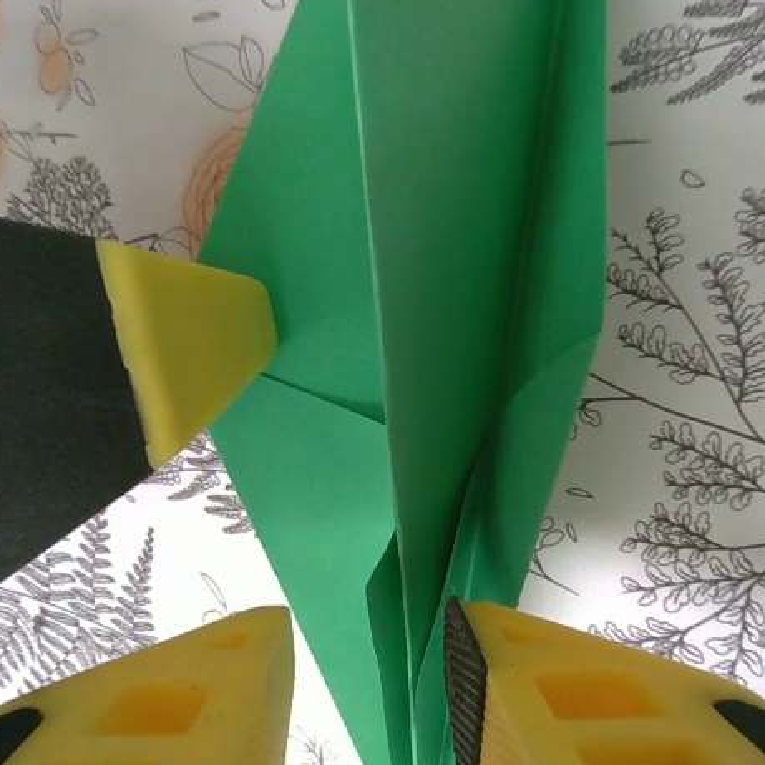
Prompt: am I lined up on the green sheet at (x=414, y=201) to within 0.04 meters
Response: No.

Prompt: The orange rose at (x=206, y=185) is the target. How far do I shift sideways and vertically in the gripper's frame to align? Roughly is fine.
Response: 4 centimeters left, 5 centimeters up.

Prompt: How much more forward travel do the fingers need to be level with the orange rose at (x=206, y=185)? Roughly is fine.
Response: 10 centimeters.

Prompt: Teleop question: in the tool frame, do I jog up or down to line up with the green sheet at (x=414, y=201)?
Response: Up.

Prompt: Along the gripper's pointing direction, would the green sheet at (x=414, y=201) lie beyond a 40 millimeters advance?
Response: No.

